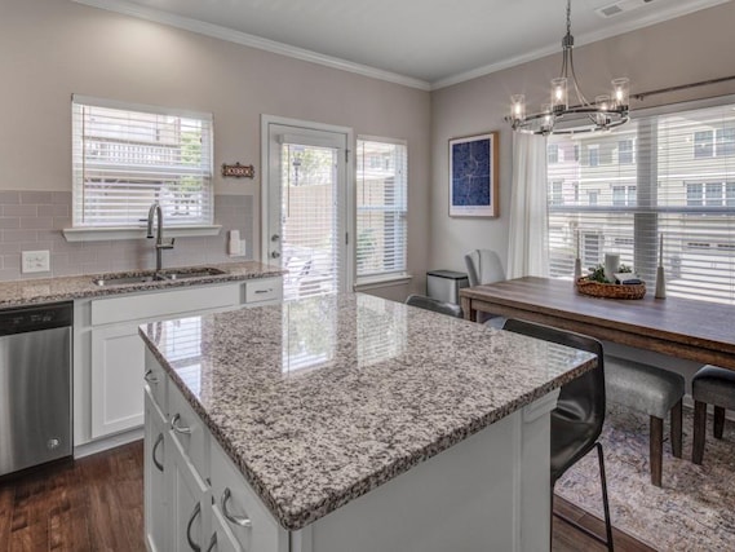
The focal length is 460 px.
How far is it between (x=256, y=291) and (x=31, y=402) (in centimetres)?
135

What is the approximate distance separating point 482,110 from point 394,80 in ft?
3.02

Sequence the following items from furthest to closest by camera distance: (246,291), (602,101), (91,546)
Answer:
1. (246,291)
2. (602,101)
3. (91,546)

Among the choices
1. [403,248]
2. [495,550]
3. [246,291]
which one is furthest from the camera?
[403,248]

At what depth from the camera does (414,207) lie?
490cm

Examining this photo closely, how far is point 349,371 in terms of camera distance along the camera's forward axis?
48.2 inches

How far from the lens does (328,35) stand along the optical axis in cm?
359

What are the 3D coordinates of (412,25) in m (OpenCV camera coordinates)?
(0.33, -1.86, 3.43)

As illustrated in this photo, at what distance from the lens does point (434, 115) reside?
493 centimetres

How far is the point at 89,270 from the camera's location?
3.00 metres

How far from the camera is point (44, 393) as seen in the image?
7.78 feet

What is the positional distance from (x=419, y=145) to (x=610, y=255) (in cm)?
247

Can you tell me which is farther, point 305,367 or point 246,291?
point 246,291

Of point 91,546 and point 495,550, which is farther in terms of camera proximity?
point 91,546

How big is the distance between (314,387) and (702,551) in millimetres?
1809

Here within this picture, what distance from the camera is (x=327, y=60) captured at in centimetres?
406

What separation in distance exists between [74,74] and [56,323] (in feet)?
5.24

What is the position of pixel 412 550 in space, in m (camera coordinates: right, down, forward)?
(0.09, 0.53, 0.90)

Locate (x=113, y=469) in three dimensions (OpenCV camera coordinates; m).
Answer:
(-1.36, 1.04, 2.47)

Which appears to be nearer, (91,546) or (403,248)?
(91,546)

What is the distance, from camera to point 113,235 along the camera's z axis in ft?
9.97

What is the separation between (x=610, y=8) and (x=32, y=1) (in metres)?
3.63

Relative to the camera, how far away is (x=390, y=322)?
1.77 metres
